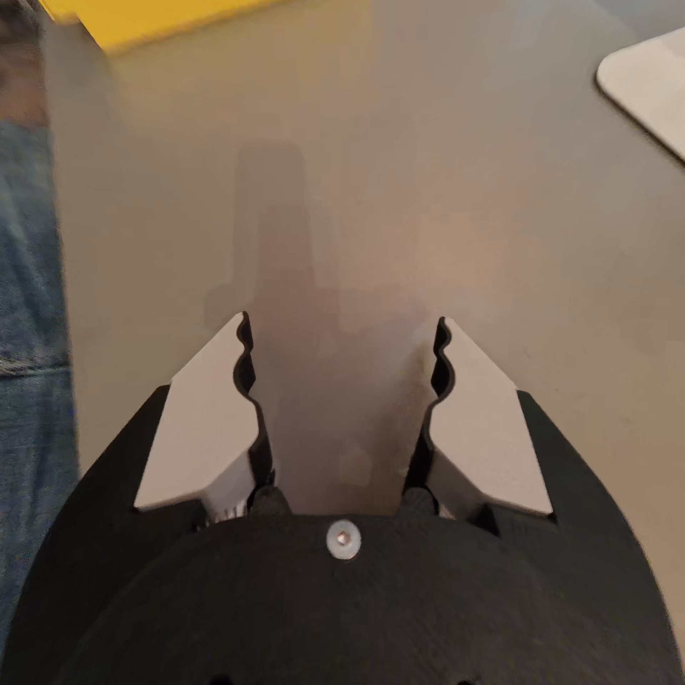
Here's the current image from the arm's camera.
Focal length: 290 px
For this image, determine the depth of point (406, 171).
20.1 cm, roughly.
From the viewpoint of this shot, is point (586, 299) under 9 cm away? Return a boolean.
false
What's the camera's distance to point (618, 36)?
Its depth is about 23.7 cm.
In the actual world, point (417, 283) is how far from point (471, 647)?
About 15.7 cm.
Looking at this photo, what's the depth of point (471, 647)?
I'd estimate 3.9 cm.
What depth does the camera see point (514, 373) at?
Somewhere near 15.3 cm.
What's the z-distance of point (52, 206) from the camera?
That's 22.7 cm.
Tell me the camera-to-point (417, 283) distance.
Estimated at 17.3 cm.
